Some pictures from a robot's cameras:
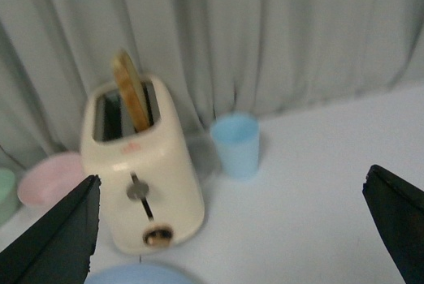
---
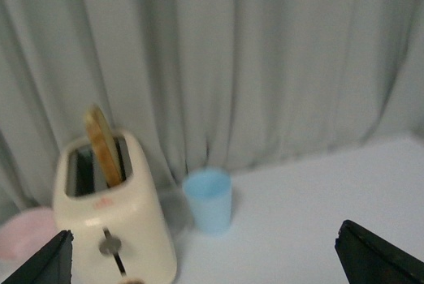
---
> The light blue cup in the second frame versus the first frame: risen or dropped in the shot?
dropped
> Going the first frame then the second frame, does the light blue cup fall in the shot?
yes
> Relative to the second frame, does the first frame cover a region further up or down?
down
